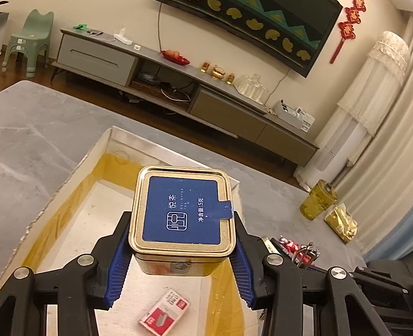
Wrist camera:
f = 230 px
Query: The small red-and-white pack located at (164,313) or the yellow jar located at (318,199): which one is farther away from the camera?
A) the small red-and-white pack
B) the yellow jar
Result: B
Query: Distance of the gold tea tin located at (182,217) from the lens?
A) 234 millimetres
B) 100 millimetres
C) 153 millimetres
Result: B
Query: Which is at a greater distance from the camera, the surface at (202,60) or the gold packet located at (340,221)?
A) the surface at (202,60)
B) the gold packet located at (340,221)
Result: A
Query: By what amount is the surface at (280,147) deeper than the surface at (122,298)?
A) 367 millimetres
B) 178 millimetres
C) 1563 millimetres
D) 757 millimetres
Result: C
